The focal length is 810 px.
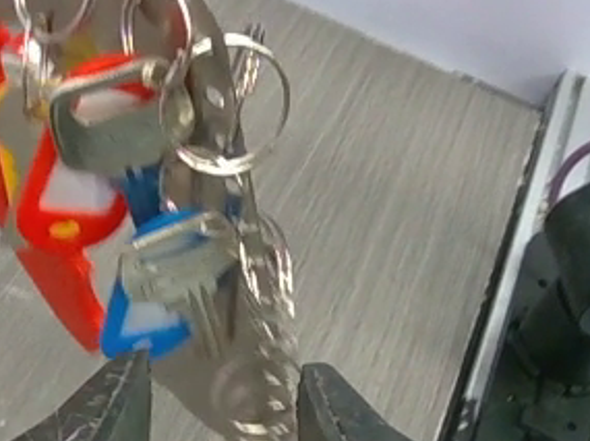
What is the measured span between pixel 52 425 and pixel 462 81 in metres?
0.650

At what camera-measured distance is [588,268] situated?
1.448 ft

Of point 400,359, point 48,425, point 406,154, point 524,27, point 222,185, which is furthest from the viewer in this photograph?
point 524,27

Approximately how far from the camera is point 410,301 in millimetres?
548

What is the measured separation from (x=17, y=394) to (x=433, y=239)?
307 millimetres

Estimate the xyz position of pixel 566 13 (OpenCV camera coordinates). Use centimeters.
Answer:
(22.9, -17.4, 72.0)

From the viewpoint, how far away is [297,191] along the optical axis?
1.923ft

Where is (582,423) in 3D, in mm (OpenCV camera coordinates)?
(178, 126, 507)

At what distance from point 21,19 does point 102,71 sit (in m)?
0.023

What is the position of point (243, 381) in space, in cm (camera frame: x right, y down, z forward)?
(-1.1, 3.5, 17.1)

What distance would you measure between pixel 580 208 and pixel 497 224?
0.516 feet

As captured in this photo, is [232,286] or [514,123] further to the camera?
[514,123]

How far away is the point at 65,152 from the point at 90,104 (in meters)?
0.011

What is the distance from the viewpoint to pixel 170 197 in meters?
0.145

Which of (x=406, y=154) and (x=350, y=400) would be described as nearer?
(x=350, y=400)

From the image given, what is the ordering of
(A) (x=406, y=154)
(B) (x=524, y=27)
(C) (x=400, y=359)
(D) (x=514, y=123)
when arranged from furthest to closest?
(B) (x=524, y=27) → (D) (x=514, y=123) → (A) (x=406, y=154) → (C) (x=400, y=359)

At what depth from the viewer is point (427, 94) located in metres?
0.692

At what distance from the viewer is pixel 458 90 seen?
70.3 centimetres

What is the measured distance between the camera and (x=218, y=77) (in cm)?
13.4

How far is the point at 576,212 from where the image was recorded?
458 mm

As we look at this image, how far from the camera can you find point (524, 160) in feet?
2.193

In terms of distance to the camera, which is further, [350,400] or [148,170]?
[148,170]

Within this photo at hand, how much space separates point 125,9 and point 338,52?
575 millimetres
